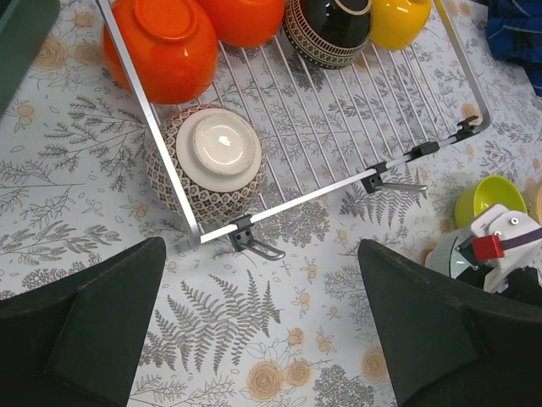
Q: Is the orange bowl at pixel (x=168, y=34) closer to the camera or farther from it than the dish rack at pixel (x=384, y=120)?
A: Closer.
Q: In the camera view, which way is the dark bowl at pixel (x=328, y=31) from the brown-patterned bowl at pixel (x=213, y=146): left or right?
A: Right.
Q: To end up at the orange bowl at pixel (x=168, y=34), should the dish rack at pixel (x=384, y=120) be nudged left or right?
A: Left.
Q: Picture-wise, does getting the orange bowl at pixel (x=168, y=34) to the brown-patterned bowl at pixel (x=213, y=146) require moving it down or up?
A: Down.
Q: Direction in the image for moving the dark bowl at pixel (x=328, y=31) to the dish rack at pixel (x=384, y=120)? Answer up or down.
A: Down.
